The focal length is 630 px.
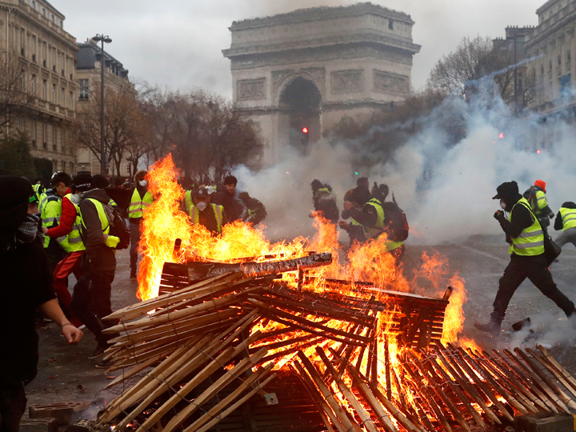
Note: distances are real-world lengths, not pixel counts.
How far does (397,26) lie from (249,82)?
15.6 meters

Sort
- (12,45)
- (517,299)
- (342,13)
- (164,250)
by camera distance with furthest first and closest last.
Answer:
1. (12,45)
2. (342,13)
3. (517,299)
4. (164,250)

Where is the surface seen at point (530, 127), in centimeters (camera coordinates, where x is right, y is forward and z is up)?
(1337, 3492, 488)

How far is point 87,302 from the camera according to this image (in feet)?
20.8

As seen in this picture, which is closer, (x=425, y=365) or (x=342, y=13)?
(x=425, y=365)

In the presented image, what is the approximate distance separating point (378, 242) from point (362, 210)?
69cm

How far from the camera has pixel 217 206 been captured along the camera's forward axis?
889 centimetres

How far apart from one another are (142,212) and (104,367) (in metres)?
5.18

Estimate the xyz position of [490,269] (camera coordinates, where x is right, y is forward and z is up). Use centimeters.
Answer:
(412, 1287, -108)

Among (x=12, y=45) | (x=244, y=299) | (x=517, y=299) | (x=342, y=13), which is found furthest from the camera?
(x=12, y=45)

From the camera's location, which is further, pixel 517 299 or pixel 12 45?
pixel 12 45

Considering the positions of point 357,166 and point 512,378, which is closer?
point 512,378

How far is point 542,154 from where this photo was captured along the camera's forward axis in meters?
30.4

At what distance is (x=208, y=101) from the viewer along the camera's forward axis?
45.3 m

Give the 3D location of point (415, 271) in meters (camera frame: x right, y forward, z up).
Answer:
(2.50, 12.35, -1.09)

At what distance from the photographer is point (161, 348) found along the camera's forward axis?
4294mm

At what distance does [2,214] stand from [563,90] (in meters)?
49.8

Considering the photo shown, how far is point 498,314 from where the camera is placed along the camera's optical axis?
708 centimetres

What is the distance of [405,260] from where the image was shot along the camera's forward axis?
14.3 metres

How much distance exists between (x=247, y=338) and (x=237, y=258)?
1662 millimetres

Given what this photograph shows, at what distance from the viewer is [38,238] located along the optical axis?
3.41m

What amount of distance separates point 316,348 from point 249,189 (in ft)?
101

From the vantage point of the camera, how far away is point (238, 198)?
11146 mm
